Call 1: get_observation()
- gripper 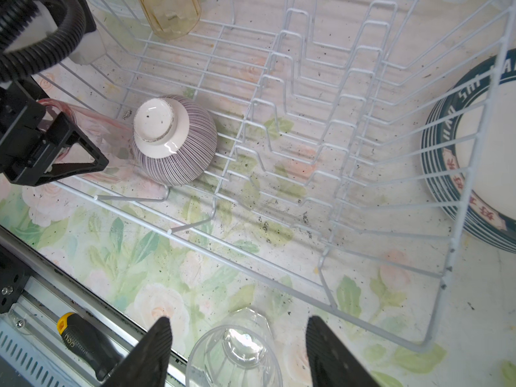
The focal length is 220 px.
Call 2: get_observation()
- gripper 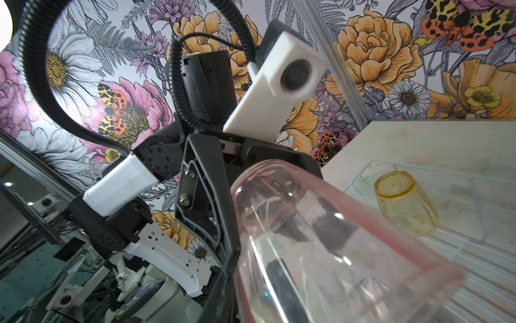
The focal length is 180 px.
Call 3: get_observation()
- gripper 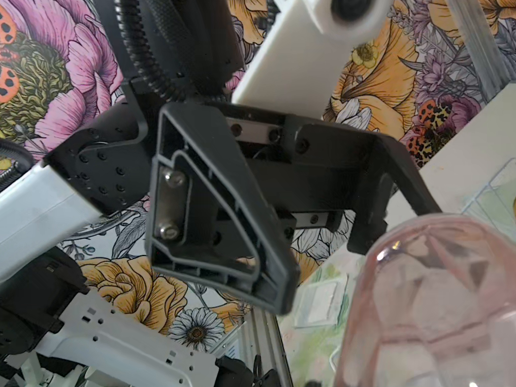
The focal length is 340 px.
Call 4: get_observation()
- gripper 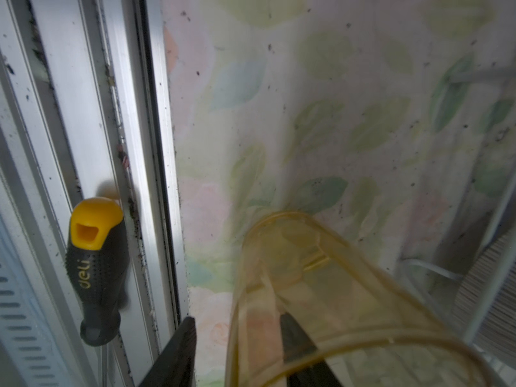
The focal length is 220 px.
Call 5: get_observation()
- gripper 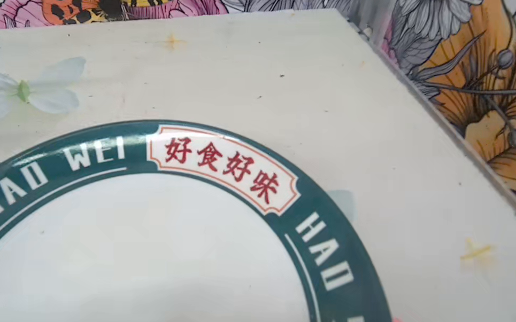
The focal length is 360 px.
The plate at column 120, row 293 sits 16 cm from the camera.
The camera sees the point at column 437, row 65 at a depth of 40 cm.
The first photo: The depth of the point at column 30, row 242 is 31 cm.
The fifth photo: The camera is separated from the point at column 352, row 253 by 16 cm.
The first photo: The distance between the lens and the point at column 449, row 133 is 25 cm.
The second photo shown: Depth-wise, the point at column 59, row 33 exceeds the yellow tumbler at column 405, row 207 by 23 cm.
